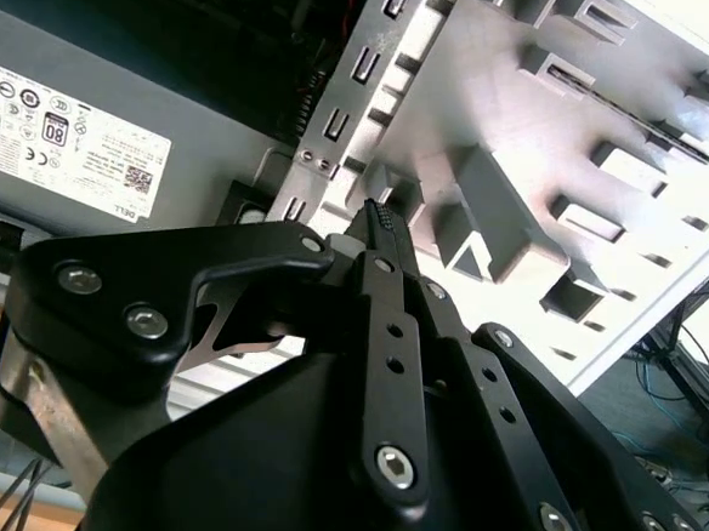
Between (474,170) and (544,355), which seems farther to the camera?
(544,355)

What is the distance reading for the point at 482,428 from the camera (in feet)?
0.27

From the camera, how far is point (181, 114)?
0.580ft

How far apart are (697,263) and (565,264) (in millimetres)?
258

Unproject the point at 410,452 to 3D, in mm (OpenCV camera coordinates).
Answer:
(8, 27, 69)

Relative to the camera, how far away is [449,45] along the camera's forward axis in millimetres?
305

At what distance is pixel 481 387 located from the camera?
0.298ft

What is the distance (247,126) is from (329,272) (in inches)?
3.46

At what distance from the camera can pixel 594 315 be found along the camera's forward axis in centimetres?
43.5

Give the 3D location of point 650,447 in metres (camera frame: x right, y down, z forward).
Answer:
(1.137, 0.703, 1.862)

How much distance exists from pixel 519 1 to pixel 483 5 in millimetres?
21

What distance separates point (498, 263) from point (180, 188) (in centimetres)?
15.3

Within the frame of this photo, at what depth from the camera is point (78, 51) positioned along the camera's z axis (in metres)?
0.17

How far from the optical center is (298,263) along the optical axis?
0.11 meters

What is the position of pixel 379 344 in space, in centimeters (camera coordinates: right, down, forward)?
(0.5, 1.5, 8.9)

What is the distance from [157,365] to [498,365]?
6.9 cm

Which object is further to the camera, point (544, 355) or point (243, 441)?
point (544, 355)

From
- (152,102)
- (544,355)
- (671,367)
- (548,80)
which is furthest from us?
(671,367)

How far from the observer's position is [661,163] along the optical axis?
34.8 cm

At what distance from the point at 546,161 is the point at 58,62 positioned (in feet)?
0.99

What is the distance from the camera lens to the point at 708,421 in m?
1.00

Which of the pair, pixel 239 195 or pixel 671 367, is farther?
pixel 671 367

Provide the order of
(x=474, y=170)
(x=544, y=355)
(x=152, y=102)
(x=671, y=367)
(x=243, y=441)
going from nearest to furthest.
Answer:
(x=243, y=441) < (x=152, y=102) < (x=474, y=170) < (x=544, y=355) < (x=671, y=367)
